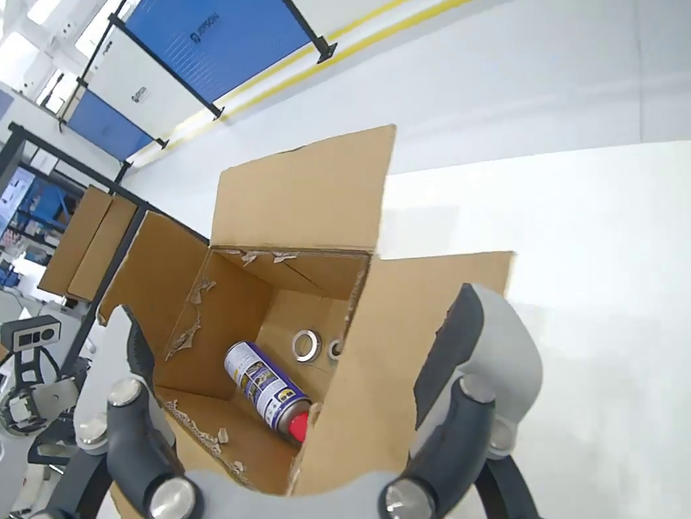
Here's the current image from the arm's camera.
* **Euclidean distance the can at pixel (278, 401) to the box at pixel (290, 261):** 17.9 cm
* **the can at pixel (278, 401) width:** 5.8 cm
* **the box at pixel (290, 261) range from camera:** 40.0 cm
